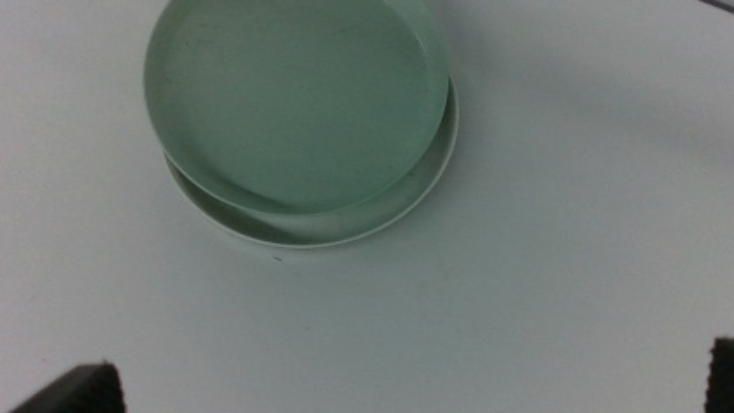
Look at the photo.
Please report the distance between the lens and the spot at pixel [177, 391]. Roughly is fine.
Approx. 17 inches

Work out how far the green bowl at [296, 77] is from the camera's viewpoint. Roughly is fine.
Approx. 21 inches

What's the distance between the spot at pixel [591, 128] and the green bowl at [296, 77]? Roughly is fine.
Approx. 8 inches

Work out how far the spot at pixel [158, 263] is from the spot at pixel [20, 165]. Roughly is fine.
Approx. 5 inches

The spot at pixel [281, 30] is how far from the camera? Roughly is fine.
Approx. 21 inches

camera to the spot at pixel [505, 202] distance pls
Roughly is fine.
Approx. 19 inches

Okay, the spot at pixel [20, 165] versus the spot at pixel [382, 408]: which one's closer to the camera?
The spot at pixel [382, 408]

Depth reading at the spot at pixel [591, 128]? Roughly is fine.
Approx. 20 inches

